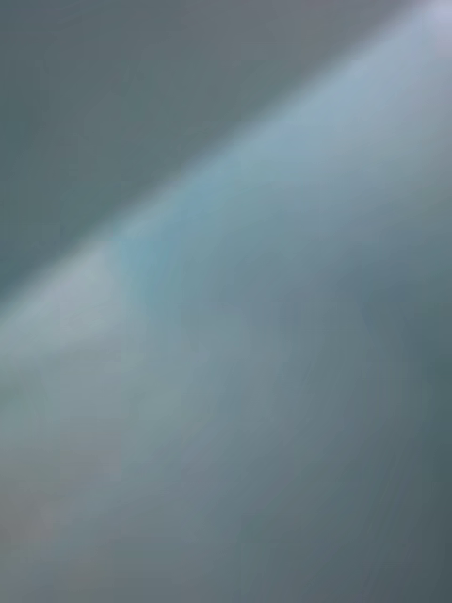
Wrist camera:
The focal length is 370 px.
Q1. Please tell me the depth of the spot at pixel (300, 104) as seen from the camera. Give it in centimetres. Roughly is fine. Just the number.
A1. 11

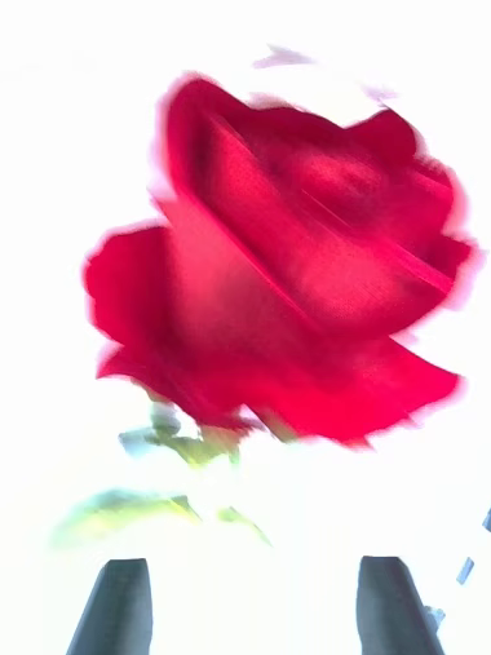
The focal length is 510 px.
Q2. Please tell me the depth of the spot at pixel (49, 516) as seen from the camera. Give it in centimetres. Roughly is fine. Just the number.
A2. 16

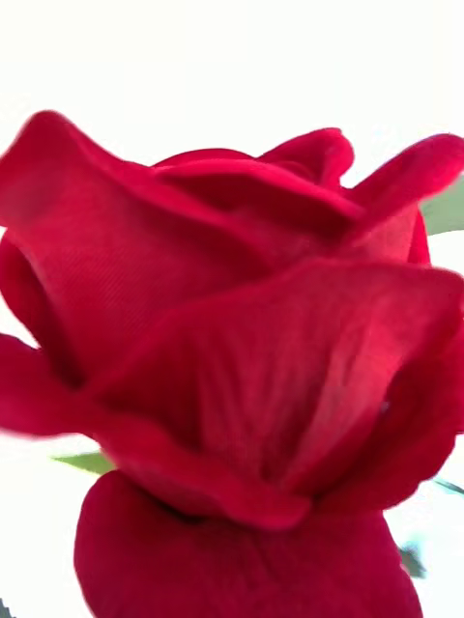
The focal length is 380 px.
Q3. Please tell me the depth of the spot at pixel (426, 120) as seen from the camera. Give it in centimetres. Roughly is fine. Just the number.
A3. 30

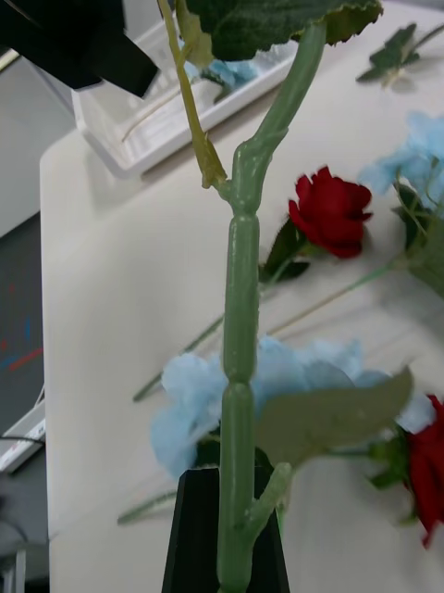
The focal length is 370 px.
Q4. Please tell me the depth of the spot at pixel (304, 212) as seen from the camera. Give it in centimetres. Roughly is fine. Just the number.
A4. 35

